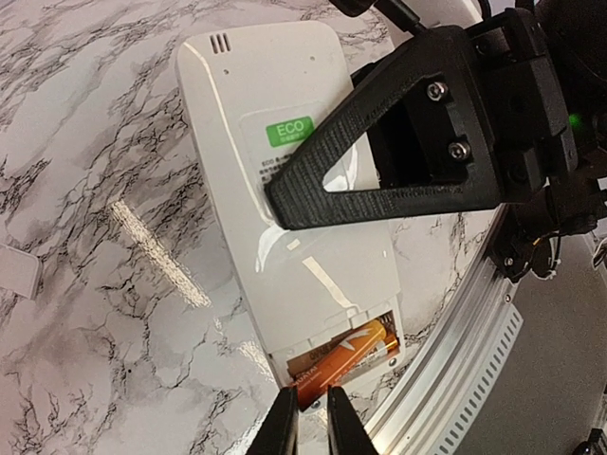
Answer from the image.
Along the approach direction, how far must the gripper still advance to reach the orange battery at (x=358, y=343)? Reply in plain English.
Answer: The approach depth from the fingertips to the orange battery at (x=358, y=343) is about 0.020 metres.
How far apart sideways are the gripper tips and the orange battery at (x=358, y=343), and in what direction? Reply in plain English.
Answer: In the left-right direction, the orange battery at (x=358, y=343) is displaced from the claw by 0.017 metres right.
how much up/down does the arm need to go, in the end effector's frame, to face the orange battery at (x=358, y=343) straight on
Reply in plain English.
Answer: To bring the jaws onto the orange battery at (x=358, y=343) vertically in the wrist view, the gripper should travel 0.006 metres up.
